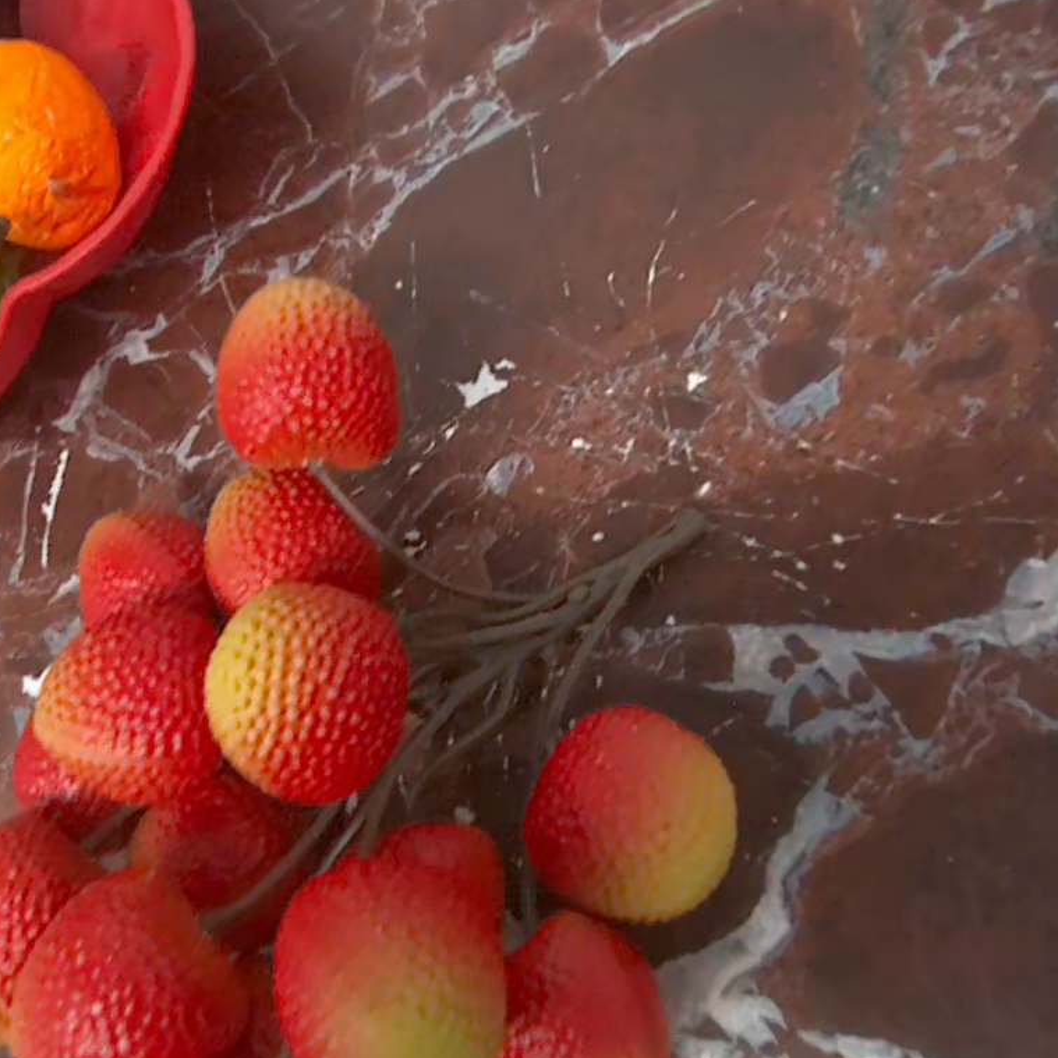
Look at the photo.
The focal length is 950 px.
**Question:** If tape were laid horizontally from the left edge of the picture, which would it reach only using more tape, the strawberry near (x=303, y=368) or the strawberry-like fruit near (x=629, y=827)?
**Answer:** the strawberry-like fruit

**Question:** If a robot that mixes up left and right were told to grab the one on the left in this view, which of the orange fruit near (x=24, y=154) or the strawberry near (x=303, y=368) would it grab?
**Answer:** the strawberry

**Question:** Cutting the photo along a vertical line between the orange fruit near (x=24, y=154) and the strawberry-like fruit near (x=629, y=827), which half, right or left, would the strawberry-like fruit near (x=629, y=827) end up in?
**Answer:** right

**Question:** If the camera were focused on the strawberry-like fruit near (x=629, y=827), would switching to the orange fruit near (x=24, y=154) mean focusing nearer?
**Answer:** no

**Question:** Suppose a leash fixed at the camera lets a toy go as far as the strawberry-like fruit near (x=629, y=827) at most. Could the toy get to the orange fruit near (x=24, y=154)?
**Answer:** no

